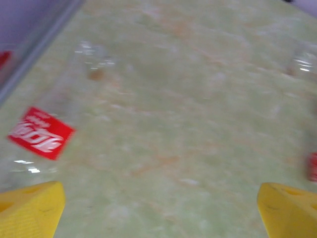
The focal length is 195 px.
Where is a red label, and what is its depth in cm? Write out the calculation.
Pixel: (41, 133)
Edge pixels: (30, 151), (51, 115)
Size in pixels = √((51 − 30)² + (151 − 115)²) = 42 px
Actual size ≈ 4.5 cm
Distance from the camera = focal length × actual size ÷ size in pixels = 195 × 4.5 ÷ 42 = 20.9 cm
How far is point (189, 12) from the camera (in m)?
0.371
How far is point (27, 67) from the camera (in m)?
0.306
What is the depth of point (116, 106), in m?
0.305
